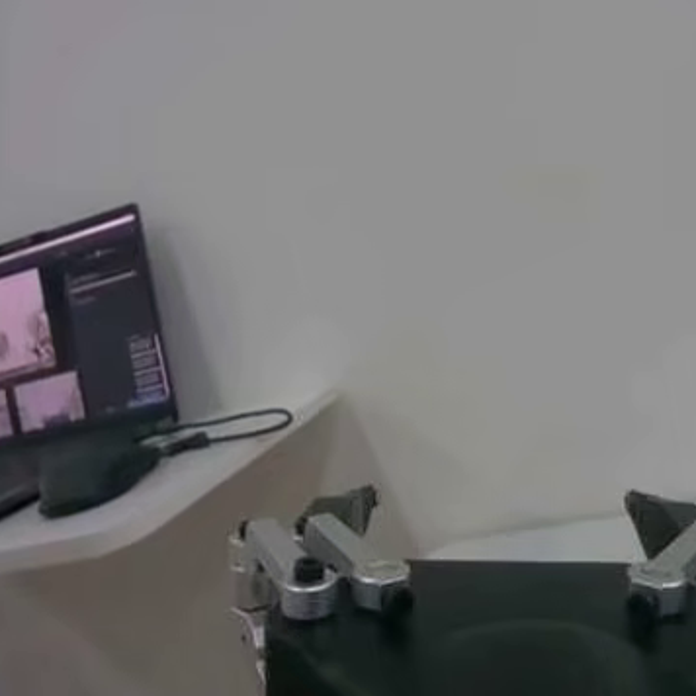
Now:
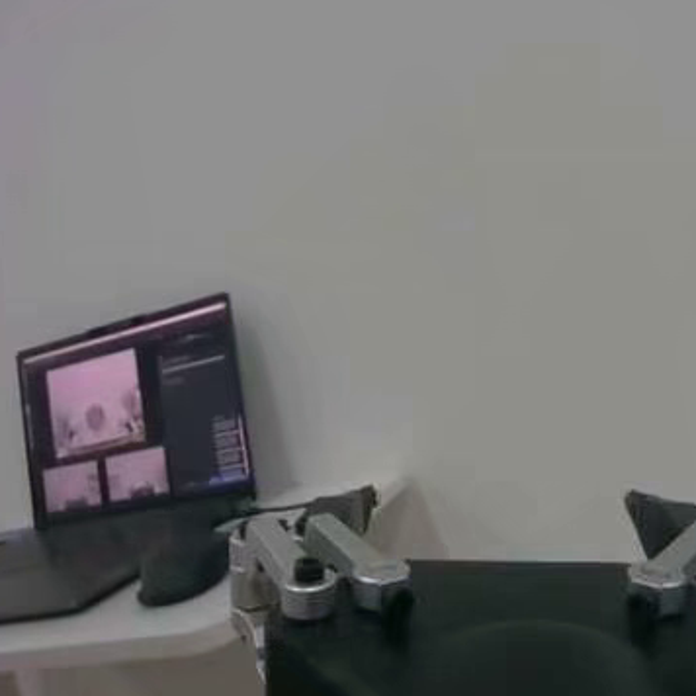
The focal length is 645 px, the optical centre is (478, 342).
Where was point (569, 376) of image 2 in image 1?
[499, 280]
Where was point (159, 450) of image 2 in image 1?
[71, 375]
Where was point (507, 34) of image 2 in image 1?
out of view
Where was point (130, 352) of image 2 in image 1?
[32, 273]
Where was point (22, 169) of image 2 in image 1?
out of view
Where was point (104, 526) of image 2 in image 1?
[15, 456]
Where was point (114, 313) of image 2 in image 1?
[12, 233]
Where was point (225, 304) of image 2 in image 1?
[135, 215]
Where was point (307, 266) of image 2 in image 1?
[222, 174]
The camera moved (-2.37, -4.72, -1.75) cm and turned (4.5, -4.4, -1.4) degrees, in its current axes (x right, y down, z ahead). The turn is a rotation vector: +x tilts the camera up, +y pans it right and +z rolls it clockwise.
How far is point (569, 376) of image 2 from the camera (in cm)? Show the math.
Match in image 1: (499, 280)
Lens distortion: small
Corrected for the turn = (499, 280) rotated by (-4.5, 4.4, 1.4) degrees = (550, 332)
Disparity in y = 332 - 376 = -44 px
Pixels from centre = 332 - 342 = -10 px
Depth = (focal length × move down - pixels from centre × move ahead) / disparity = (645 × (-4.72) - (-10) × (-1.75)) / (-44) = (-3044.4 - 17.5) / (-44) = -3061.9 / (-44) = 69.6 cm
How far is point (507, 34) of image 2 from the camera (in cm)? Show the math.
Match in image 1: out of view, so can't triangulate
Estimated depth ≈ 69.1 cm
